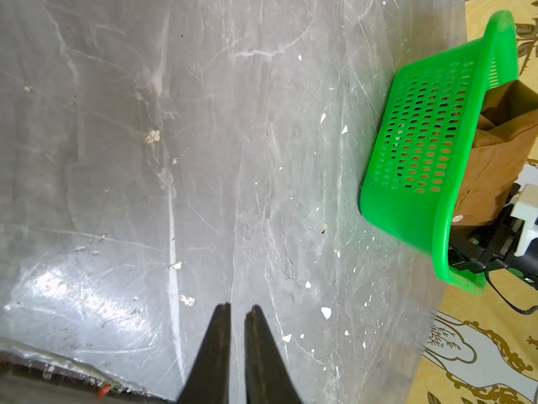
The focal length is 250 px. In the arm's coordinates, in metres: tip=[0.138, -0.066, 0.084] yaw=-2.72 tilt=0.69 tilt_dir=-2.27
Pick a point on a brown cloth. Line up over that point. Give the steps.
Brown cloth: pixel (511, 121)
Going straight down, the gripper lands at: (157, 242)
Offset right in the picture ≈ 0.374 m
Offset up in the picture ≈ 0.071 m
Picture right, in the arm's axes = (cos(yaw), sin(yaw)) = (cos(-2.72), sin(-2.72)) = (-0.912, -0.409)
Picture up, in the arm's axes = (-sin(yaw), cos(yaw)) = (0.409, -0.912)
Move = offset right * picture right + offset up * picture up = 0.374 * (-0.912, -0.409) + 0.071 * (0.409, -0.912) = (-0.312, -0.218) m
New position = tip + move = (0.138, -0.066) + (-0.312, -0.218) = (-0.174, -0.284) m
Distance to move = sqrt((-0.312)^2 + (-0.218)^2) = 0.381 m
Lined up before moving (within 0.02 m)? 0.381 >= 0.02, so no
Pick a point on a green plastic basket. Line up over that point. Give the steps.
Green plastic basket: pixel (423, 145)
Going straight down, the gripper lands at: (157, 242)
Offset right in the picture ≈ 0.271 m
Offset up in the picture ≈ 0.048 m
Picture right, in the arm's axes = (cos(yaw), sin(yaw)) = (cos(-2.72), sin(-2.72)) = (-0.912, -0.409)
Picture up, in the arm's axes = (-sin(yaw), cos(yaw)) = (0.409, -0.912)
Move = offset right * picture right + offset up * picture up = 0.271 * (-0.912, -0.409) + 0.048 * (0.409, -0.912) = (-0.228, -0.155) m
New position = tip + move = (0.138, -0.066) + (-0.228, -0.155) = (-0.090, -0.221) m
Distance to move = sqrt((-0.228)^2 + (-0.155)^2) = 0.276 m
Lined up before moving (within 0.02 m)? 0.276 >= 0.02, so no
